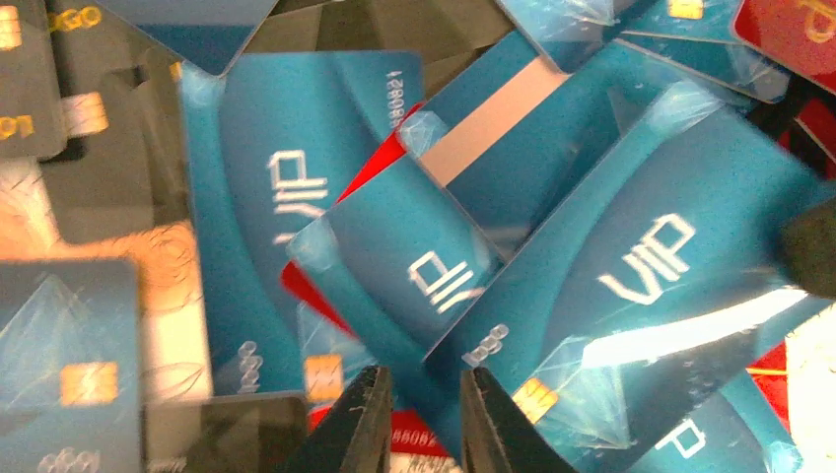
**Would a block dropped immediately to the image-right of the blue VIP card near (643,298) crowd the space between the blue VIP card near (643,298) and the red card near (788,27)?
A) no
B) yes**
B)

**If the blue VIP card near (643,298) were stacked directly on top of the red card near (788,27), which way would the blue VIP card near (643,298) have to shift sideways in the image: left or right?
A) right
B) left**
A)

